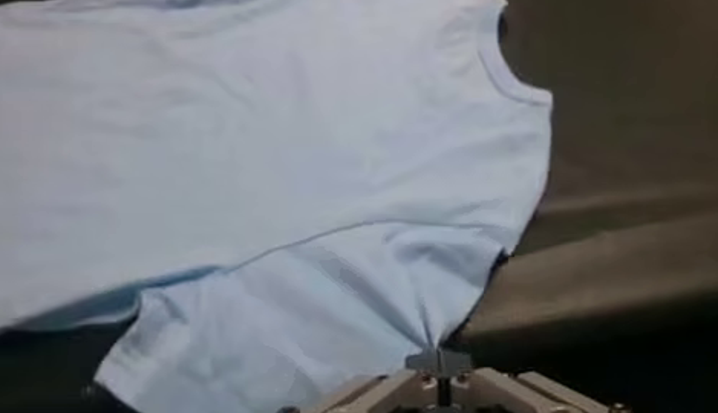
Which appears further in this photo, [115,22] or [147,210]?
[115,22]

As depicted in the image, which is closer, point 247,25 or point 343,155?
point 343,155

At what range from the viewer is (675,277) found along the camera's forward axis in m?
0.258

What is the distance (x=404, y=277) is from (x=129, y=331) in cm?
15.0

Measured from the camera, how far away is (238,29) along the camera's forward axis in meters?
0.490

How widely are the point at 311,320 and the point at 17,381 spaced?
0.155m

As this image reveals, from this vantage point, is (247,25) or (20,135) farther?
(247,25)

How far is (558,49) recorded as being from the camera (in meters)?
0.413

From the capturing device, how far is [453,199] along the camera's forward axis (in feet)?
1.019

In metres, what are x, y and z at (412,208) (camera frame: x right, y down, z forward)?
(0.034, 0.002, 0.311)

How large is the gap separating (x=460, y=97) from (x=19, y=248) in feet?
1.017

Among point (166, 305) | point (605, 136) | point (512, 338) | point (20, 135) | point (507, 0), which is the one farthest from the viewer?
point (507, 0)

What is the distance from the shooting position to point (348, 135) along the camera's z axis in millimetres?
368

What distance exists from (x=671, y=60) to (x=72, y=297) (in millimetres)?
453

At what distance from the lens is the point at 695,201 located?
0.954 feet

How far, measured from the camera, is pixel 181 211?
334 millimetres

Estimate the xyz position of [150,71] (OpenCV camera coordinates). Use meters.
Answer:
(-0.176, -0.115, 0.459)

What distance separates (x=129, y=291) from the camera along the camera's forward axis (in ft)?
0.967

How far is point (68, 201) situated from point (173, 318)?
13.8 cm

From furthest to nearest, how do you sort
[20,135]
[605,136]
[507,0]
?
[507,0] > [20,135] > [605,136]

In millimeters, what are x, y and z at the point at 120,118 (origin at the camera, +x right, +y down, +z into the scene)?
(-183, -67, 416)

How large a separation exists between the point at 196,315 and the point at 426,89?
9.30 inches

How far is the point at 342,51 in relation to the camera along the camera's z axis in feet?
1.456
